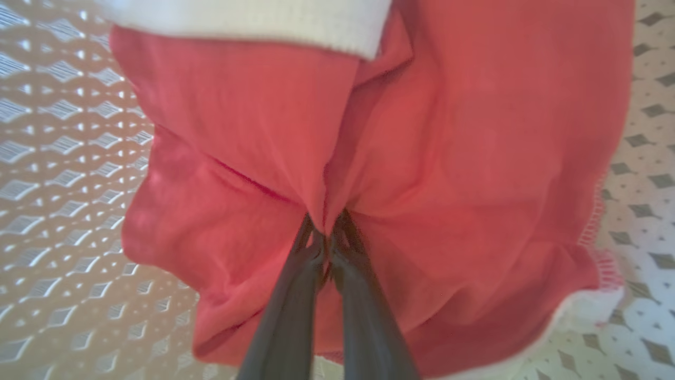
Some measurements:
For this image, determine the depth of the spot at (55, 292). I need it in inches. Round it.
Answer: 7in
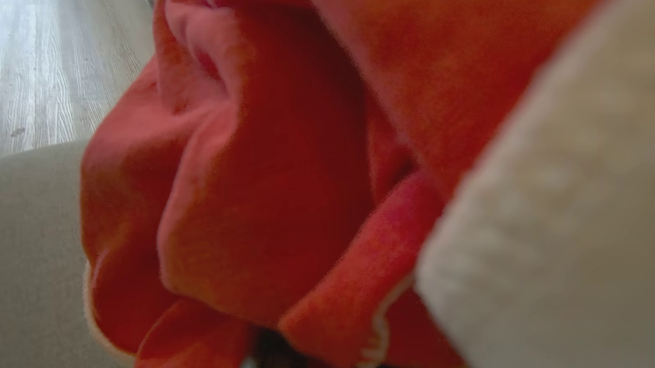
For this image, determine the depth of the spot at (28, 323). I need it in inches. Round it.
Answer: 6in
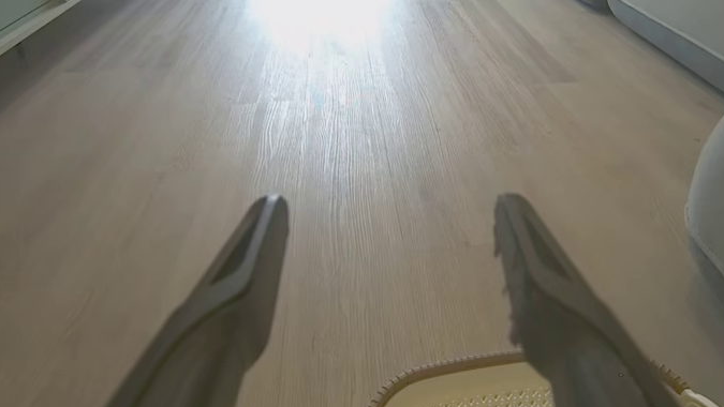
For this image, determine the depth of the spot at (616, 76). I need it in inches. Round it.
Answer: 50in
